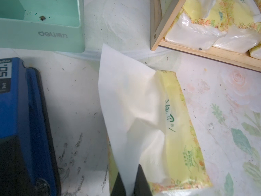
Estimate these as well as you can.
1. Could you work out the full three-part move from my fingertips to the blue stapler seen at 9,106?
(1) 10.1 cm to the right; 4.0 cm down; 2.3 cm forward (2) 10.1 cm to the left; 4.0 cm down; 2.3 cm forward (3) 10.1 cm to the right; 4.0 cm up; 2.3 cm forward (4) 10.1 cm to the left; 4.0 cm up; 2.3 cm forward
4
